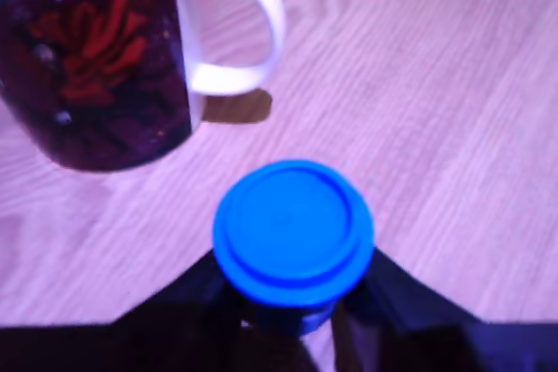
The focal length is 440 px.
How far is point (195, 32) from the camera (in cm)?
15.3
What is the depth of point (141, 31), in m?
0.127
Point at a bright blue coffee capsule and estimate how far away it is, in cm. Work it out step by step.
Location: (294, 230)
Opposite edges: (213, 235), (374, 235)
Size in pixels = 374 - 213 = 161 px
True size: about 3.2 cm
Distance = focal length * true size / size in pixels = 440 * 3.2 / 161 = 8.7 cm
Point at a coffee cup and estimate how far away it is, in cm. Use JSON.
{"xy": [86, 61], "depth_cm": 12.4}
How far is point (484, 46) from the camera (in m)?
0.211
